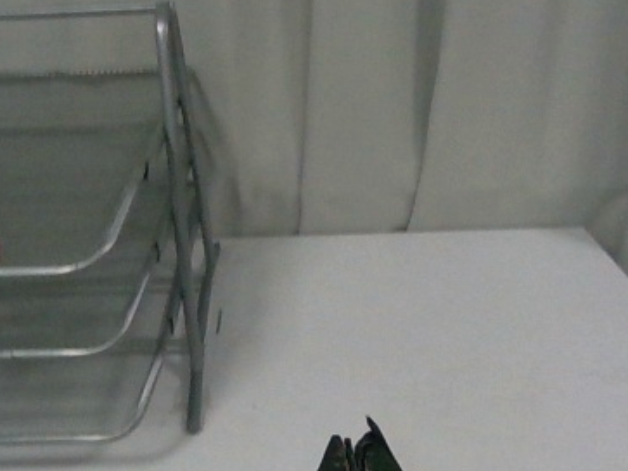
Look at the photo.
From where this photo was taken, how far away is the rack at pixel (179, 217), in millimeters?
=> 478 mm.
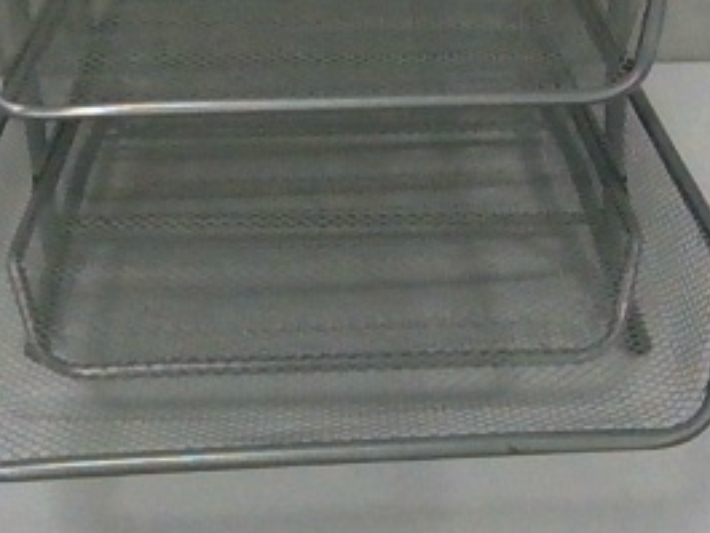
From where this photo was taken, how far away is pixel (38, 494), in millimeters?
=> 439 mm.
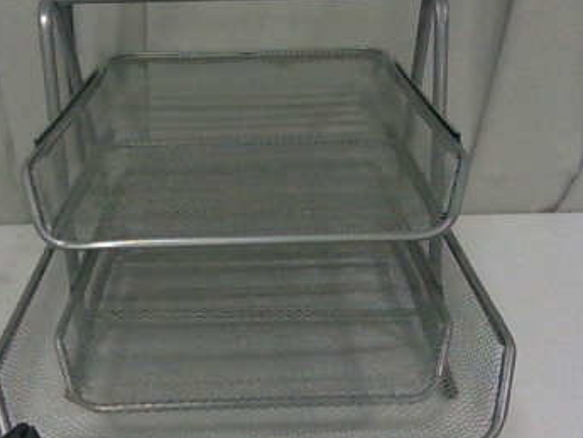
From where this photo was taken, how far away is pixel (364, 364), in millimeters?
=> 530 mm.
